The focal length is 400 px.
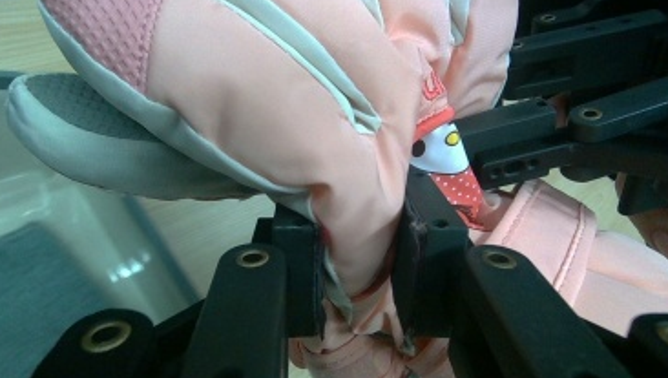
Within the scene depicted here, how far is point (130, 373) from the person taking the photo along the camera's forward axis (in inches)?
1.93

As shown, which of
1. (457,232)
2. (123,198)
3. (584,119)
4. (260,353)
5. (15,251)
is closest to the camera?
(260,353)

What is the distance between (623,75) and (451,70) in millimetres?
75

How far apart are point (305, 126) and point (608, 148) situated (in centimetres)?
10.5

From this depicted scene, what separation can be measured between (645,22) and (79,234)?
31.9cm

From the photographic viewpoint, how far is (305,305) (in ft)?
0.271

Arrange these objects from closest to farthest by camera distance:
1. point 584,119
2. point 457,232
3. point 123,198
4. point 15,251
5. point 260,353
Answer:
1. point 260,353
2. point 457,232
3. point 584,119
4. point 15,251
5. point 123,198

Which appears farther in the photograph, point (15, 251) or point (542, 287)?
point (15, 251)

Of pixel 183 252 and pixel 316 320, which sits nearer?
pixel 316 320

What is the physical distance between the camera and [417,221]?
78 millimetres

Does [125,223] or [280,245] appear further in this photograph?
[125,223]

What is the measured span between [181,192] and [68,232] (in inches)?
9.19

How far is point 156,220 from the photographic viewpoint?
0.288 metres

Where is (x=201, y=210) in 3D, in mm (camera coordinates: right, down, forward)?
(-103, 17, 305)

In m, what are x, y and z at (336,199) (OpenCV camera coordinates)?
(0.000, 0.002, 0.076)

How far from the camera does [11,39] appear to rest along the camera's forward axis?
1.054ft

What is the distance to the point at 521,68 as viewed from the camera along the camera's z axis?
0.151 m

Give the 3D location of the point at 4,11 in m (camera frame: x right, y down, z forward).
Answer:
(-0.291, -0.156, 0.332)

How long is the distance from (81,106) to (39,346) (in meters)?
0.223

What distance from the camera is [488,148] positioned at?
0.428ft

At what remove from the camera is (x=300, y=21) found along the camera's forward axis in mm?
66

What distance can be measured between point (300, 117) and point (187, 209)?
0.259 metres

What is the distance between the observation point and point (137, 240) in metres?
0.276
